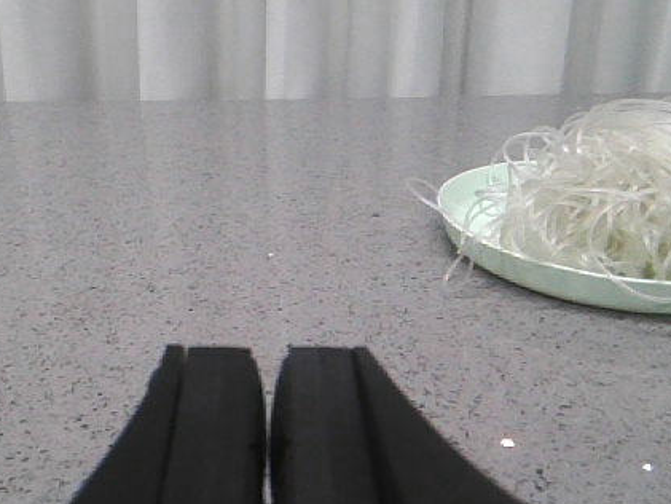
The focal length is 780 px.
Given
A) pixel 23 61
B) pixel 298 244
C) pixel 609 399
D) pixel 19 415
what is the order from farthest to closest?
1. pixel 23 61
2. pixel 298 244
3. pixel 609 399
4. pixel 19 415

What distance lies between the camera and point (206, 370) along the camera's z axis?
0.107 metres

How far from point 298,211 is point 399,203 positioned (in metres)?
0.066

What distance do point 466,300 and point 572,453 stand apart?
0.112 m

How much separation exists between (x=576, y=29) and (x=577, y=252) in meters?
0.516

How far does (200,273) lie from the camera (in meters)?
0.394

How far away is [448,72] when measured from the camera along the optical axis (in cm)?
82.2

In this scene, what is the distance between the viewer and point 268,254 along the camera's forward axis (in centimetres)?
41.7

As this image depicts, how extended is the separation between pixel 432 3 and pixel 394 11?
0.124 feet

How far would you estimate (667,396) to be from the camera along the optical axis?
0.306m

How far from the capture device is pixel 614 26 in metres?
0.819

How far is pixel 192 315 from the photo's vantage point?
353 millimetres

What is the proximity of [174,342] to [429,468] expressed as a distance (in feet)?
0.845

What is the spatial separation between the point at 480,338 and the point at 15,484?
0.630ft

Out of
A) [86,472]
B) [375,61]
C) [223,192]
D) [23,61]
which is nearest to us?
[86,472]

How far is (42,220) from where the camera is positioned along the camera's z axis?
457 mm

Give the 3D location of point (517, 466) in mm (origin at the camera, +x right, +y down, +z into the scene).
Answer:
(59, 69, 264)

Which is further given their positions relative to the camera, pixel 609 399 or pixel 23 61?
pixel 23 61

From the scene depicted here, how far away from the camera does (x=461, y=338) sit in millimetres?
340

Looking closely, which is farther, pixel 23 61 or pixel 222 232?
pixel 23 61

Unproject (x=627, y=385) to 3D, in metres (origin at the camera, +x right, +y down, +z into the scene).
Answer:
(0.110, 0.050, 0.312)

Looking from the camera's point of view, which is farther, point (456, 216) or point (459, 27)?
point (459, 27)

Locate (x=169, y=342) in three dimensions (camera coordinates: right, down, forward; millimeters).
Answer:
(-70, 38, 329)
